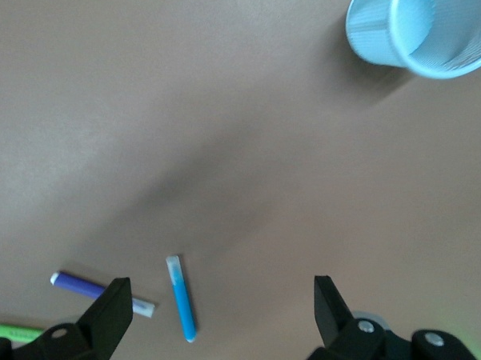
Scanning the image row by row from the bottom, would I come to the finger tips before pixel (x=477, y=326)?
No.
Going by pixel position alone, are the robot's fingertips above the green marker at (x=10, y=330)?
Yes.
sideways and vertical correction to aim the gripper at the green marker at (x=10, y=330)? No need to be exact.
Adjust 304 millimeters to the left and 188 millimeters down.
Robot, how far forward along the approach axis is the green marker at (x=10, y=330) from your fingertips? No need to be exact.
237 millimeters or so.
